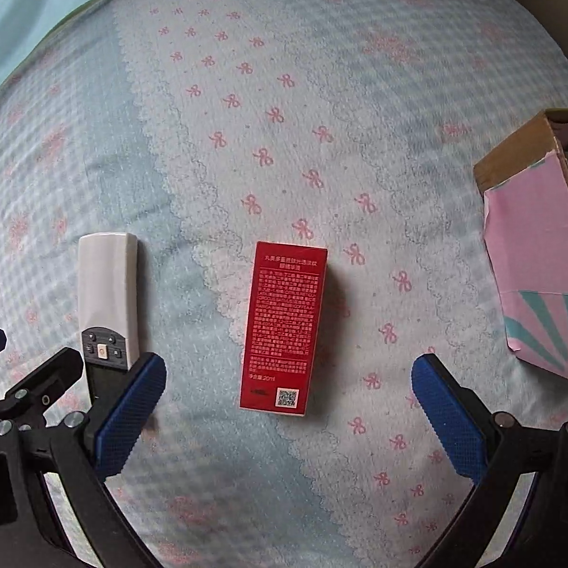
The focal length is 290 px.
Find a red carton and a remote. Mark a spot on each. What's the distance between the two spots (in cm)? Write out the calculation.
Red carton: at (284, 326), depth: about 16.7 cm
Remote: at (109, 291), depth: about 19.5 cm
Gap across the image: about 13.6 cm
Depth gap = 19.5 - 16.7 = 2.8 cm
Distance = sqrt(gap across the image^2 + depth gap^2) = sqrt(13.6^2 + 2.8^2) = 13.9 cm
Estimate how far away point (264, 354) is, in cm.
16.7
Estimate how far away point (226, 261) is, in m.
0.21
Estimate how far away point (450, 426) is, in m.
0.07
